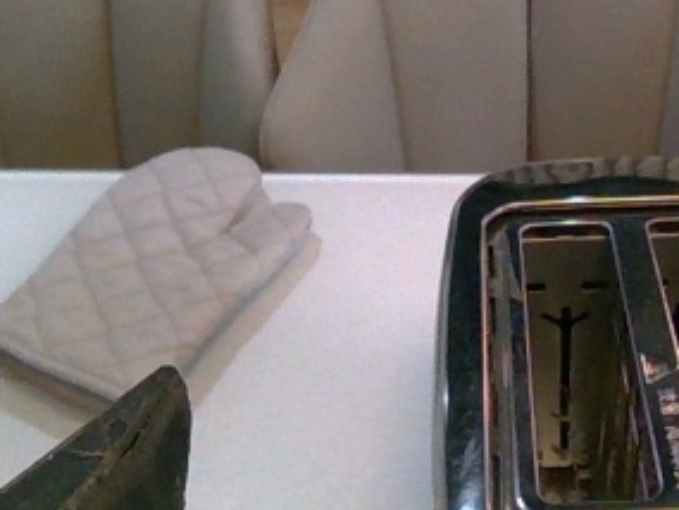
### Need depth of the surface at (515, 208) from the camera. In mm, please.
The surface at (515, 208) sits about 402 mm away.

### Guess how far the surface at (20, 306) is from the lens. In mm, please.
The camera is 638 mm from the surface at (20, 306).

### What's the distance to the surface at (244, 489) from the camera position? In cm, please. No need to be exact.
55 cm.

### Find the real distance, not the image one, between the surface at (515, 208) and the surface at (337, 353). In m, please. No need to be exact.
~0.25 m

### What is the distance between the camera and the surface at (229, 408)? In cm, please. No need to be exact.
Estimated at 60 cm.

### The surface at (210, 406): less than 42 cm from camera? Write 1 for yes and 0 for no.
0

